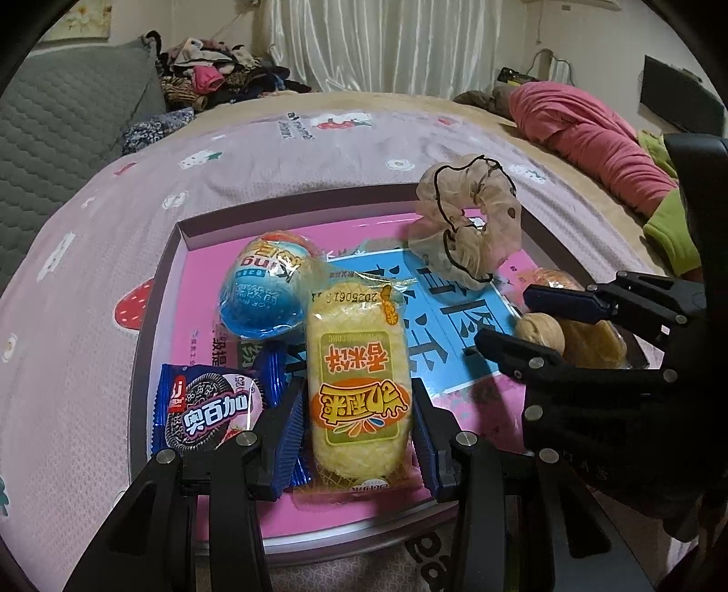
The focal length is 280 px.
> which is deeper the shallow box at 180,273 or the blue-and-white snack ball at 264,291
The shallow box.
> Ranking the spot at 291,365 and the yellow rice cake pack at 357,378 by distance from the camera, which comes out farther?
The spot at 291,365.
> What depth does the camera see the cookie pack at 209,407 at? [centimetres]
~10.4 centimetres.
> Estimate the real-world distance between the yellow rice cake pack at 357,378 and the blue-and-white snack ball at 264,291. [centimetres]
~5.7 centimetres.
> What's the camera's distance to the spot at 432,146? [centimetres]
~37.0 centimetres.
